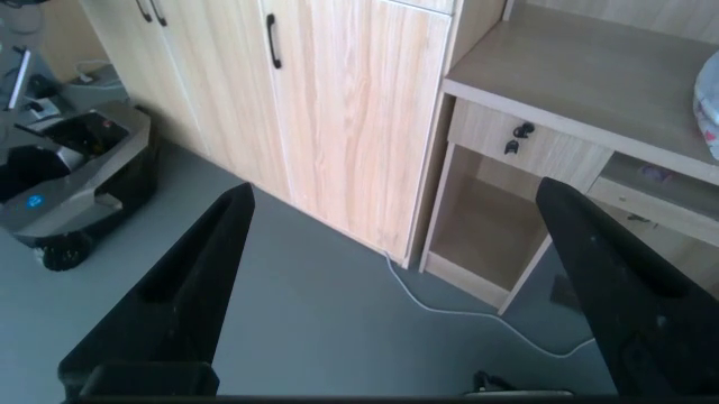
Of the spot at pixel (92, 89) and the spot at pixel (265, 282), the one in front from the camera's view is the spot at pixel (265, 282).
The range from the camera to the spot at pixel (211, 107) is 44 inches.
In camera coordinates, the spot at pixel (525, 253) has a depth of 42 inches.
